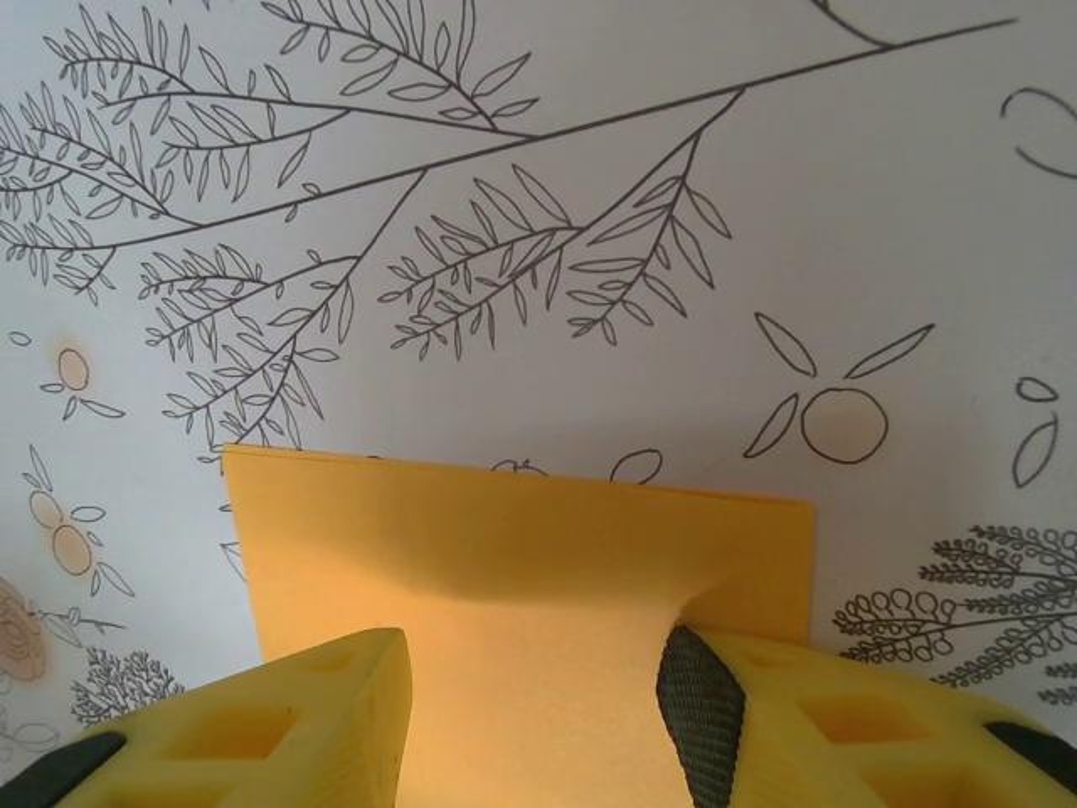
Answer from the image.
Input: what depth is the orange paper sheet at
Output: Approximately 97 mm
